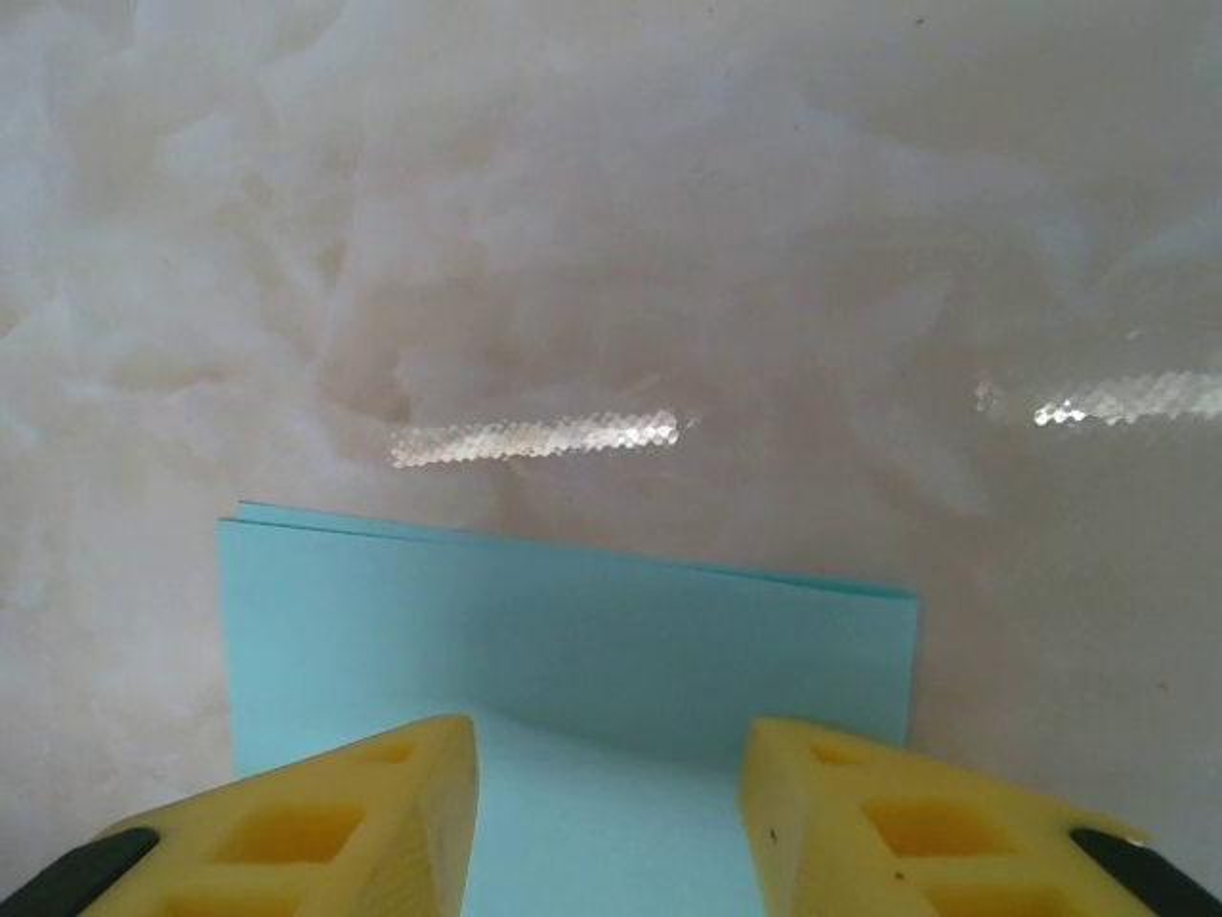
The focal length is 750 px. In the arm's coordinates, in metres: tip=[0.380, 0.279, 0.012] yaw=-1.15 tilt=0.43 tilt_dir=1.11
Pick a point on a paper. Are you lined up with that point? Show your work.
Paper: at (613, 677)
Spot straight below the gripper: (625, 734)
Error right in the picture ≈ -0.001 m
Error up in the picture ≈ 0.007 m
Picture right, in the arm's axes = (cos(yaw), sin(yaw)) = (cos(-1.15), sin(-1.15)) = (0.408, -0.913)
Picture up, in the arm's axes = (-sin(yaw), cos(yaw)) = (0.913, 0.408)
Move = error right × picture right + error up × picture up = -0.001 × (0.408, -0.913) + 0.007 × (0.913, 0.408) = (0.006, 0.004) m
Goal = tip + move = (0.380, 0.279) + (0.006, 0.004) = (0.386, 0.283) m
Distance to move = √(0.006² + 0.004²) = 0.007 m
Lined up (within 0.02 m)? 0.007 < 0.02, so yes
